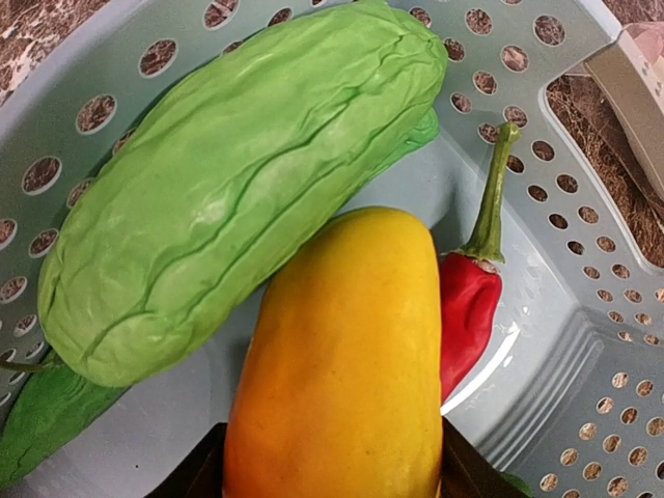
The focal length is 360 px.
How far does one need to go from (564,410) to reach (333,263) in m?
0.148

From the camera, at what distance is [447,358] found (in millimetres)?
107

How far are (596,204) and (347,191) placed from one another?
0.091 metres

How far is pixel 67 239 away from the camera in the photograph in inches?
1.99

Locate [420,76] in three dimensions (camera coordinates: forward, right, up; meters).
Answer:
(0.069, 0.021, 0.038)

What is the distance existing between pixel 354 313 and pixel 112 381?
51 millimetres

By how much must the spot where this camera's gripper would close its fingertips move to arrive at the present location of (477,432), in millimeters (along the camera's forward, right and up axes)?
(37, 64, -24)

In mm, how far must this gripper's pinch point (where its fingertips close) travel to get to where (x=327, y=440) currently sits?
34

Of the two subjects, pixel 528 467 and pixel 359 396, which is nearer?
pixel 359 396

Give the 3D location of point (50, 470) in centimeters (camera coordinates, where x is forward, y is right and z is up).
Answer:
(10.1, -11.8, -9.6)

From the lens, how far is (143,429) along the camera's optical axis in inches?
4.33

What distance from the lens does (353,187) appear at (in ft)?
0.237

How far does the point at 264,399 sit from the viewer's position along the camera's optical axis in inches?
2.82

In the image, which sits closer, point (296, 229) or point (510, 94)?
point (296, 229)

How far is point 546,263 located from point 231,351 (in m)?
0.136

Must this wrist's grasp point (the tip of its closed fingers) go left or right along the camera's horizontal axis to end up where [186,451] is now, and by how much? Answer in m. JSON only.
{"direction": "left", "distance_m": 0.054}

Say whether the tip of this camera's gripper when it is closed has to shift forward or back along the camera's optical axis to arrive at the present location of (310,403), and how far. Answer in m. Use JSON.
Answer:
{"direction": "back", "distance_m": 0.025}

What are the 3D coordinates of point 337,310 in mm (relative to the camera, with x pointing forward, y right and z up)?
(74, 3, -13)

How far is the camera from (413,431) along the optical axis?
64 millimetres

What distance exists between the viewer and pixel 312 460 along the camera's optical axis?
62 mm

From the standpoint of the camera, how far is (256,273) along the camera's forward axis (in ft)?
0.212

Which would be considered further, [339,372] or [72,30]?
[72,30]

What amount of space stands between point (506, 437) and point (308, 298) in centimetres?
12.6

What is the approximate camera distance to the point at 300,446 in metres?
0.064

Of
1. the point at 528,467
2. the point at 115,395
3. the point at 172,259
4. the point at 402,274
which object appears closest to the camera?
the point at 172,259

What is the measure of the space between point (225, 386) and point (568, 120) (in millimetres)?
204

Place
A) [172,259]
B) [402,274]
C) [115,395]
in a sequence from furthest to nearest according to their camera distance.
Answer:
[115,395] > [402,274] > [172,259]
